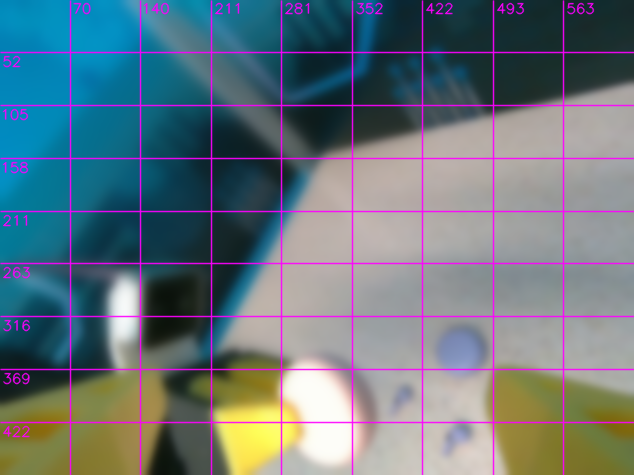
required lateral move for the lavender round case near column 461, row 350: right
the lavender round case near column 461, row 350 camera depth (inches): 15.4
